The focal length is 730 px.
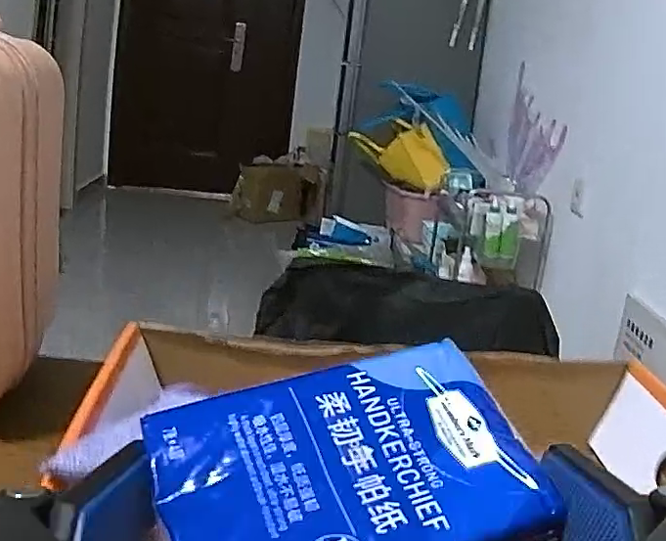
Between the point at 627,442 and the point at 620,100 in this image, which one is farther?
the point at 620,100

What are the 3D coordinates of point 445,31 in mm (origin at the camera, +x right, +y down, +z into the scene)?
(460, -986, 2890)

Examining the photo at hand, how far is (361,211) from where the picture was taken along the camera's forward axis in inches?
121.69

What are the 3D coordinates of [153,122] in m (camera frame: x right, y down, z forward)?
(-1.184, -0.968, 4.648)

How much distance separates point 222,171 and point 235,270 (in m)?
1.604

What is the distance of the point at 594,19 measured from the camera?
178.2 centimetres

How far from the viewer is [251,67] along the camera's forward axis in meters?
4.599

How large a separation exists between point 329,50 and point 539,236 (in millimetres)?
2983

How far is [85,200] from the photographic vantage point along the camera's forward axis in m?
4.263

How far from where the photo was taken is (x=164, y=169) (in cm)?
475.6

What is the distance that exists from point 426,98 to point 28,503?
2631mm

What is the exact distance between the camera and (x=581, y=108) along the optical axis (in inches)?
72.94

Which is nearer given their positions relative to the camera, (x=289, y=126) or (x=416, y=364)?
(x=416, y=364)

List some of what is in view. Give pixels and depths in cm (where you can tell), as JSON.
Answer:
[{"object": "soft purple cloth", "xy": [125, 432]}, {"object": "blue tissue pack", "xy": [359, 490], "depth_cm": 12.8}, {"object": "open cardboard box", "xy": [565, 369], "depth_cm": 46.3}]

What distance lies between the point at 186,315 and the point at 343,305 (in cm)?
163.4

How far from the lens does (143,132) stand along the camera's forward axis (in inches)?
183.46

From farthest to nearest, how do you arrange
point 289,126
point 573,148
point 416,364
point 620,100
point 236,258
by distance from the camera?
point 289,126 > point 236,258 > point 573,148 > point 620,100 > point 416,364

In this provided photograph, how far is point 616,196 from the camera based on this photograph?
161.5cm
